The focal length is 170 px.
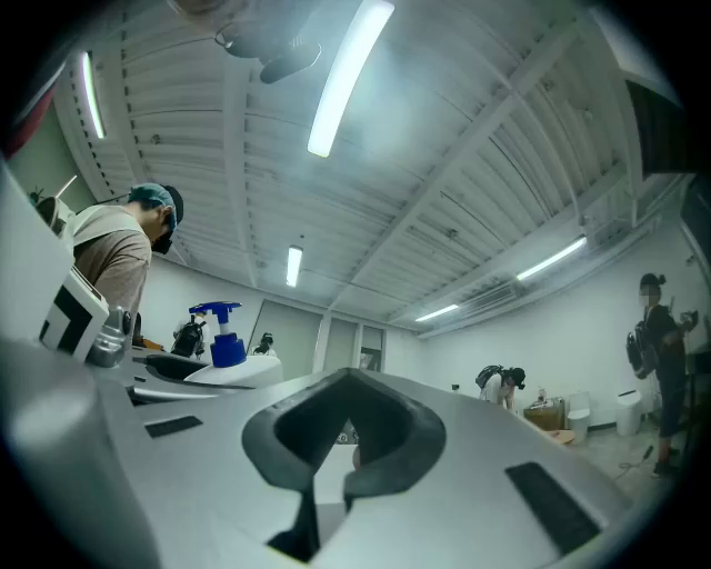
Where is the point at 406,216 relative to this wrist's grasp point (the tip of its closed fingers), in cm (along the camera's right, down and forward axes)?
(55.1, -80.0, 154.1)

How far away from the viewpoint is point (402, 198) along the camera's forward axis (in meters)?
1.668

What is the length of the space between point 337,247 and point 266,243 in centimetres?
120.9

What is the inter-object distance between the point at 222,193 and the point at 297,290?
2622 mm

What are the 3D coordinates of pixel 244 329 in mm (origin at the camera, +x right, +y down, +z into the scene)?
(-2498, 970, 3382)

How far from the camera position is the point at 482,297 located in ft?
9.562

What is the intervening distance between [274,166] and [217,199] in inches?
43.72

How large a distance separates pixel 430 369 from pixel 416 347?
2.610 ft

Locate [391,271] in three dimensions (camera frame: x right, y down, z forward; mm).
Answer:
(651, -268, 2881)

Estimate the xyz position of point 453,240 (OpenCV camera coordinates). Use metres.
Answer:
(1.366, -0.639, 2.066)

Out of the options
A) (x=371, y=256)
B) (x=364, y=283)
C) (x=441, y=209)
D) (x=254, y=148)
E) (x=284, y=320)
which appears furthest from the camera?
(x=284, y=320)

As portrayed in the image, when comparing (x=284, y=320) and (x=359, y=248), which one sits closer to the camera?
(x=359, y=248)

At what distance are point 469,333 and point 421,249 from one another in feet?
9.584

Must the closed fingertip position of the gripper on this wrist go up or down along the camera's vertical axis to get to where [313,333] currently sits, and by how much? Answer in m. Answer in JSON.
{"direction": "down", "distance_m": 1.112}

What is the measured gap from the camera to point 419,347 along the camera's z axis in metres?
4.826

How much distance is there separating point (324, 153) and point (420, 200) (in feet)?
3.140

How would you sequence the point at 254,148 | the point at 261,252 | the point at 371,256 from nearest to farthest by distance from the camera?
1. the point at 254,148
2. the point at 371,256
3. the point at 261,252

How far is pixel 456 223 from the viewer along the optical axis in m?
1.831

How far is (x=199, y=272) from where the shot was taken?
10.935 feet

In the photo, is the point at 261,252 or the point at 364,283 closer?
the point at 261,252

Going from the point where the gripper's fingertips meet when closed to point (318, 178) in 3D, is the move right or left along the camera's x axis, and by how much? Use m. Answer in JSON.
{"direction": "left", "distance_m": 0.370}

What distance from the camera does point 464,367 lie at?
346.7 centimetres

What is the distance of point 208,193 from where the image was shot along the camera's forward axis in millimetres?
1680

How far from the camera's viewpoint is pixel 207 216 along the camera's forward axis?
202.5 centimetres

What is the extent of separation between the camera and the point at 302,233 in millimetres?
2295

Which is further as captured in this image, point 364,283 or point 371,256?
point 364,283

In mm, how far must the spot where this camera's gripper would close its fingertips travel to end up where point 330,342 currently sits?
4260
